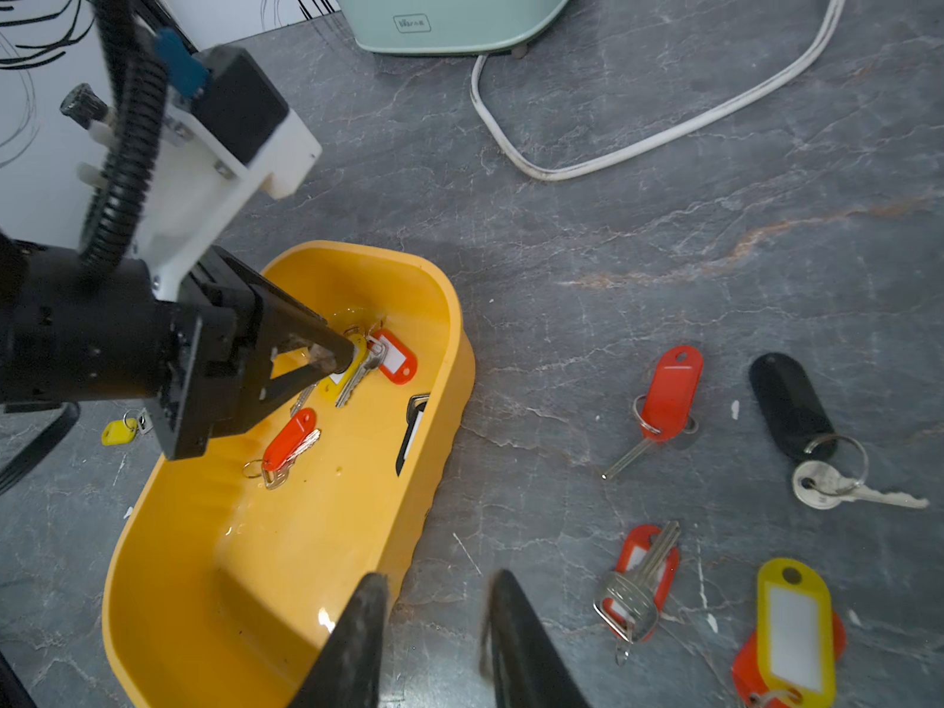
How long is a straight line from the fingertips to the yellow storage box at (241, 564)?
Distance is 23.4 cm.

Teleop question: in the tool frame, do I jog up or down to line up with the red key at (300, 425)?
For pointing at the red key at (300, 425), the required vertical shift in the end effector's frame is down.

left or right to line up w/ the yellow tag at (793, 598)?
Should be right.

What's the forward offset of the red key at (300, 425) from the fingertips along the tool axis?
Close to 17.3 cm.

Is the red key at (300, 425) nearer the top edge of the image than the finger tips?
Yes.

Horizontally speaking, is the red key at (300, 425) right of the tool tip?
no

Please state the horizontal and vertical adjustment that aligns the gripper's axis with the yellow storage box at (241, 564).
It's 13.4 cm to the left and 15.1 cm down.

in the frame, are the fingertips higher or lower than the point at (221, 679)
The fingertips are higher in the frame.

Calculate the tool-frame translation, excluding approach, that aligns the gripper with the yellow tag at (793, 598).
Aligning the claw with the yellow tag at (793, 598) in gripper coordinates takes 14.2 cm to the right and 6.5 cm down.

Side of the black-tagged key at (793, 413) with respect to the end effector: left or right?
It's right for the black-tagged key at (793, 413).

